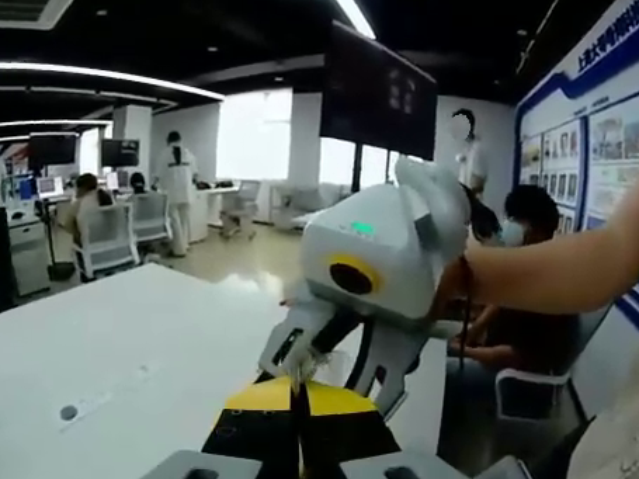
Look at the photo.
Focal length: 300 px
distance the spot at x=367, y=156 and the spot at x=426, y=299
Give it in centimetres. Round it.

Roughly 494 cm in a straight line.

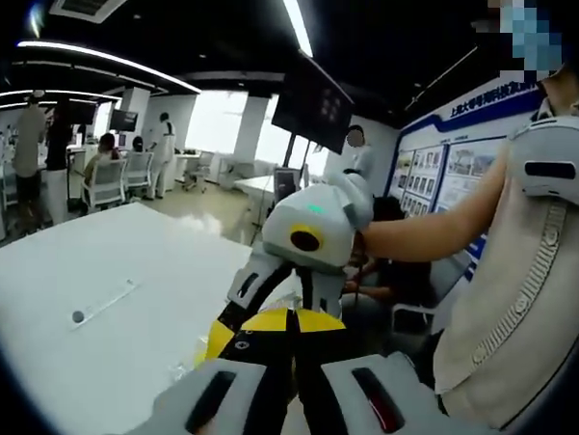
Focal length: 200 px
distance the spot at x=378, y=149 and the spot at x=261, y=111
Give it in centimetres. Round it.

Roughly 304 cm in a straight line.

